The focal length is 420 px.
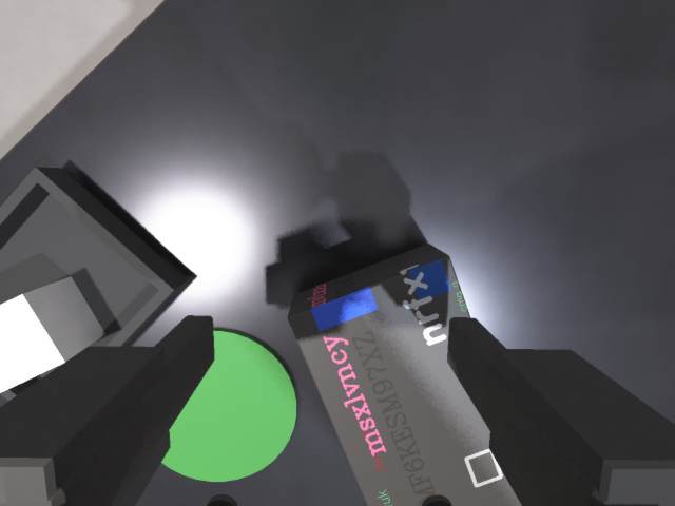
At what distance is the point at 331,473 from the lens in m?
0.241

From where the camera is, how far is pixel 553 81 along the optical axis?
207 mm

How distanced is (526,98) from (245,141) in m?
0.142

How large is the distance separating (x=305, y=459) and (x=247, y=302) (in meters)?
0.098

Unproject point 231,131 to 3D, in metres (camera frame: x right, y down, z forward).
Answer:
(-0.053, -0.060, 0.207)

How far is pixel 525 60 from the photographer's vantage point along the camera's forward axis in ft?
0.673

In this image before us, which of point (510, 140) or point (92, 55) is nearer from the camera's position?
point (510, 140)

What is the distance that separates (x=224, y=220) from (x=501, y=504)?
195 mm

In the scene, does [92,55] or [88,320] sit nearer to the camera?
[88,320]

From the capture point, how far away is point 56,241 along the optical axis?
211 mm

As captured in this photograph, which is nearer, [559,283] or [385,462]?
[385,462]

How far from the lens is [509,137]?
211 millimetres

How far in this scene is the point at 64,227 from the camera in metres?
0.210

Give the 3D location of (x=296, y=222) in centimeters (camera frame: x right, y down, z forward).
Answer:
(-2.1, -1.6, 21.6)

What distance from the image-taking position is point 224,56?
0.201m

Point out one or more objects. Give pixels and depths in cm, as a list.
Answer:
- coaster (234, 413): 22.9 cm
- tray (80, 255): 21.3 cm
- cube (43, 331): 18.3 cm
- box (399, 382): 19.0 cm

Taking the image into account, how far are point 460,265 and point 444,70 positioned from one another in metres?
0.098

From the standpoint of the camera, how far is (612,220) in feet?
0.721
